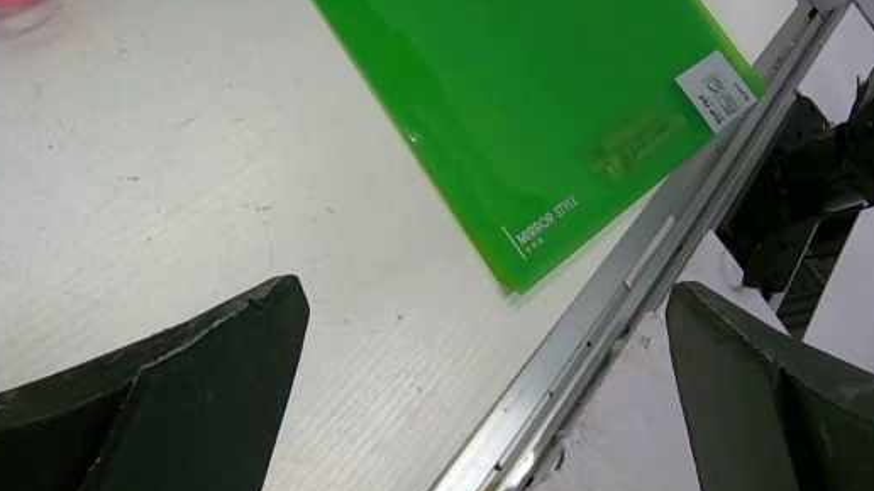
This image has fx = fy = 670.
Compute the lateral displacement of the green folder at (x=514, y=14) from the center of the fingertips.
Right by 0.8 centimetres.
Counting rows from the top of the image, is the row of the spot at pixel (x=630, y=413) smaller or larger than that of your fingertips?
Larger.
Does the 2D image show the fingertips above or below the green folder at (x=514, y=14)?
Below.
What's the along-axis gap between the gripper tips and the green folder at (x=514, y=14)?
30.8 centimetres.
